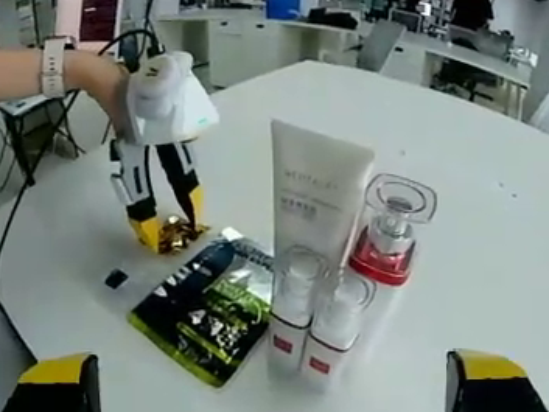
Relative to the camera, the green sachet at (209, 308) sits at a depth of 11.5 inches.
The camera is separated from the spot at (313, 366) by 8.1 inches.
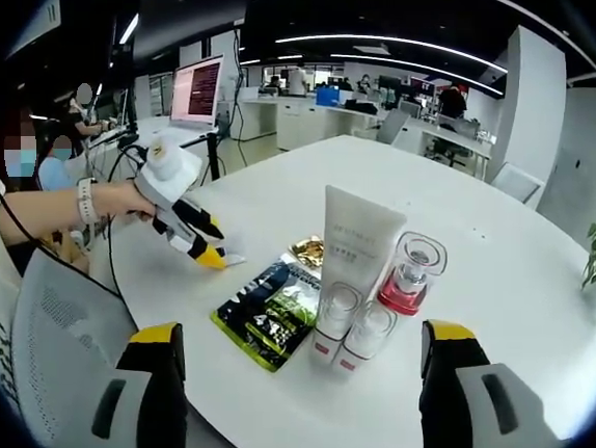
Relative to the camera, the white tube at (353, 264) sits at a depth of 6.2 inches.
The camera is separated from the dark pouch at (267, 311) by 10.6 inches.
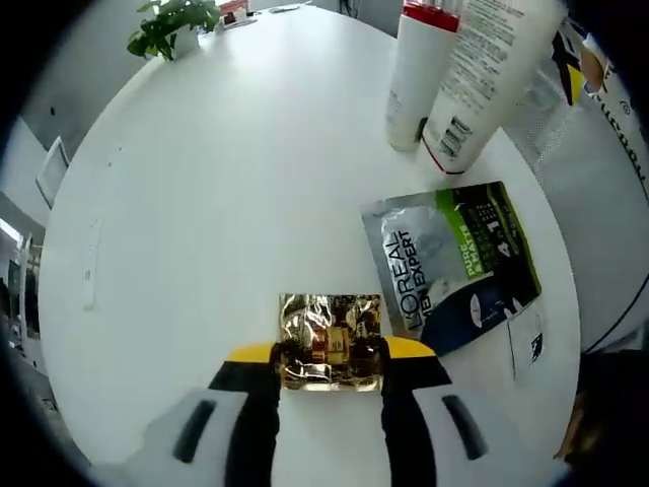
Relative to the camera, the spot at (337, 169) sits at a depth of 6.4 inches.
The camera is separated from the spot at (330, 250) by 5.6 inches.
